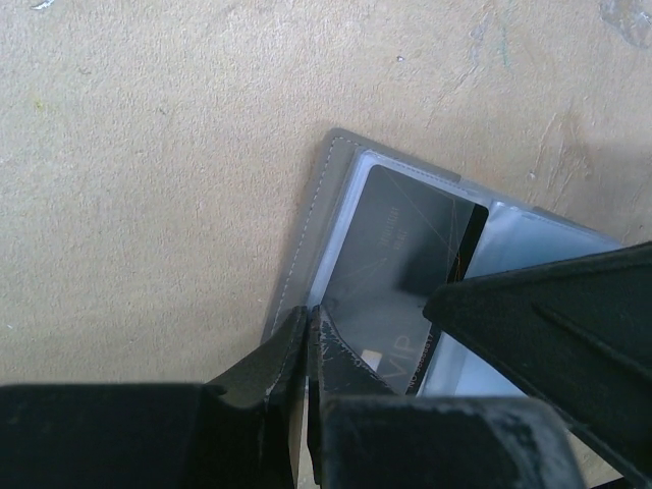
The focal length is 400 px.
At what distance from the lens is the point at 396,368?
165 mm

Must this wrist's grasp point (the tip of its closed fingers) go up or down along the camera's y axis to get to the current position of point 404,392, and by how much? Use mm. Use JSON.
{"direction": "down", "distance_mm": 37}

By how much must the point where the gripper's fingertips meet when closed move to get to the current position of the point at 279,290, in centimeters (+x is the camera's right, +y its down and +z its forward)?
(-1.2, -0.8, 0.4)

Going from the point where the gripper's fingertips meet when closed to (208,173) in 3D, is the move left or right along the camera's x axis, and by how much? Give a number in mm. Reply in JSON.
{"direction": "left", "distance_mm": 35}

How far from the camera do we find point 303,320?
0.124 meters

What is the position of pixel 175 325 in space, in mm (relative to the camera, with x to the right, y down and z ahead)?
(-56, 28, 143)

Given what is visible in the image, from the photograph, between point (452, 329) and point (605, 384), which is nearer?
point (605, 384)

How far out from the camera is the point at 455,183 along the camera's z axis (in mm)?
158

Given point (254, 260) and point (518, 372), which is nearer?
point (518, 372)

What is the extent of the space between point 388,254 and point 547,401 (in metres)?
0.071

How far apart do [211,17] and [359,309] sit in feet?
0.379

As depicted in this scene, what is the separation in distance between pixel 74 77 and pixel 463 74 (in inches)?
5.51

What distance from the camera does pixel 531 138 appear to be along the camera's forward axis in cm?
17.4

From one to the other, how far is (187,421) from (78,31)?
0.450 feet

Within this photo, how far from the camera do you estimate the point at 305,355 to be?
10.2 cm

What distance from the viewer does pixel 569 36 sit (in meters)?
0.172

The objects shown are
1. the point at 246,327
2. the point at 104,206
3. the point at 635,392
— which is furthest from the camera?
the point at 246,327

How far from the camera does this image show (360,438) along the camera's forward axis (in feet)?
0.100

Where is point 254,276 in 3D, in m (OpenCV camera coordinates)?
(-0.029, 0.011, 0.149)

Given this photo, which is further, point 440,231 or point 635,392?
point 440,231

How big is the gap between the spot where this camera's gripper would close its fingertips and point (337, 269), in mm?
20

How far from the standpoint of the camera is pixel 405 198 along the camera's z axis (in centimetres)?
15.3

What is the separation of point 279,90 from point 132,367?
0.112 metres

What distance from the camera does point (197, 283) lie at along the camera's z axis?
0.470 feet

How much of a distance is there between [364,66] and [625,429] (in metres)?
0.142

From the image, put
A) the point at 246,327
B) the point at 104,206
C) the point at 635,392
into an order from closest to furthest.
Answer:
the point at 635,392 < the point at 104,206 < the point at 246,327

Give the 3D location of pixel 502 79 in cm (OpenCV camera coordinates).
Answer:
(7.2, -7.1, 16.6)
